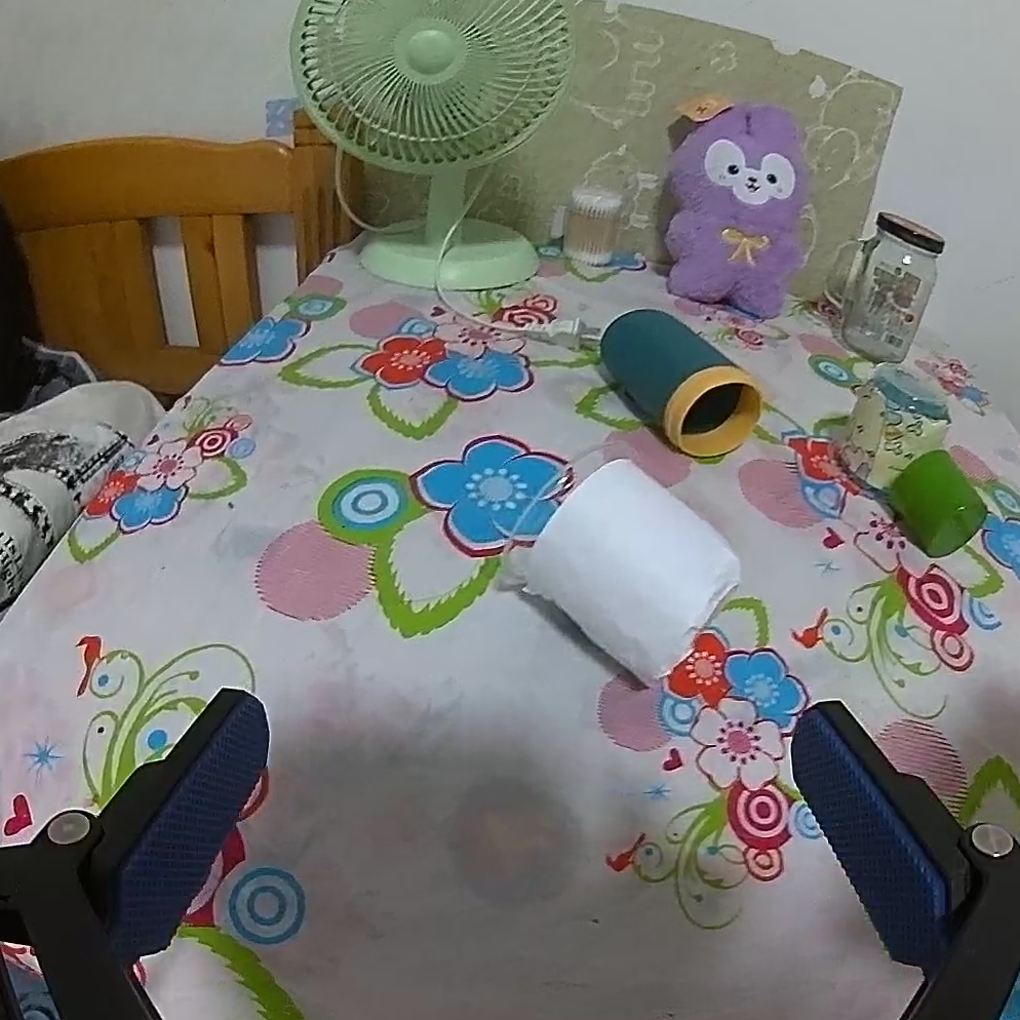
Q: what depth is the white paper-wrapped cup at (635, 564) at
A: Roughly 22.7 centimetres.
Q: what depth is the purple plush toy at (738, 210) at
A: Roughly 52.1 centimetres.
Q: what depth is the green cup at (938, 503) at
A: Roughly 31.9 centimetres.
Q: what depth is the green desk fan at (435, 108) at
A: Roughly 39.5 centimetres.
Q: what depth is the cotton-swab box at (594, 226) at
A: Roughly 60.1 centimetres.
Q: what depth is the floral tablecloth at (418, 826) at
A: Roughly 19.9 centimetres.
